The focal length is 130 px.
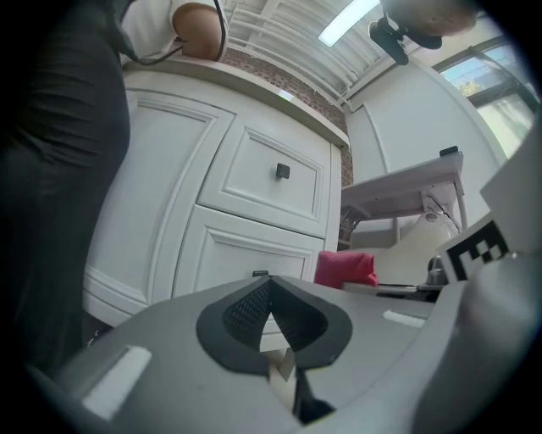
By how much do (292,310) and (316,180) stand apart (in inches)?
11.81

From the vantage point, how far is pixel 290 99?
272 mm

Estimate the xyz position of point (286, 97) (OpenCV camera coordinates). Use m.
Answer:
(0.041, -0.316, 0.268)

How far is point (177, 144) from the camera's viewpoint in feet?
0.617

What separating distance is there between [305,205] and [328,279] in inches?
6.85

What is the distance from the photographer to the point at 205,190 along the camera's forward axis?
7.87 inches

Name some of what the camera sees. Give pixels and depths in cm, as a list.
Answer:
- cloth [345, 269]: 14.0 cm

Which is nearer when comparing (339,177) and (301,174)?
(301,174)

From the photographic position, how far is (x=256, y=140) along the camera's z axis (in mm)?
255

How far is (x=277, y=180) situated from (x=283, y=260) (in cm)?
16.7

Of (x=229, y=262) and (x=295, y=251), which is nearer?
(x=229, y=262)

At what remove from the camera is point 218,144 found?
21.8 centimetres

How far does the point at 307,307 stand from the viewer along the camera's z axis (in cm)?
6.4

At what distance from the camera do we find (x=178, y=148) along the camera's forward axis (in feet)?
0.619

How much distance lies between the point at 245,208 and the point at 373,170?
5.088 feet

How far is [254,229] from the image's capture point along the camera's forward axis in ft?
0.742

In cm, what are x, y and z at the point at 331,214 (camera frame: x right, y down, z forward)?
(15.8, -0.1, 31.7)

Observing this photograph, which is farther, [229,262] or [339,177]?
[339,177]
